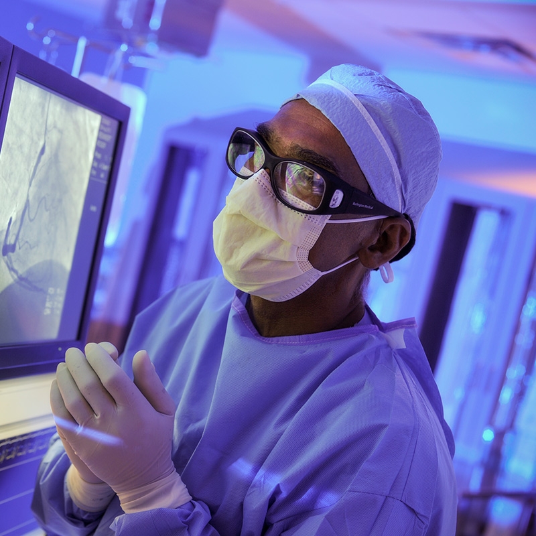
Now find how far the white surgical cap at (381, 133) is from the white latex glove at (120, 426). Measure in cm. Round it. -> 38 centimetres
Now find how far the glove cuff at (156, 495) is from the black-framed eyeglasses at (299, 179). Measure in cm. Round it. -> 33 centimetres
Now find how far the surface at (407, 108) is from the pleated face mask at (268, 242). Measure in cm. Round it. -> 20 centimetres
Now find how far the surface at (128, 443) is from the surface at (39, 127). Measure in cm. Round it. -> 34 centimetres
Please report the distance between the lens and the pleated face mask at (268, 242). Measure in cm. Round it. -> 95 centimetres
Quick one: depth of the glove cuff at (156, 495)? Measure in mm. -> 875 millimetres
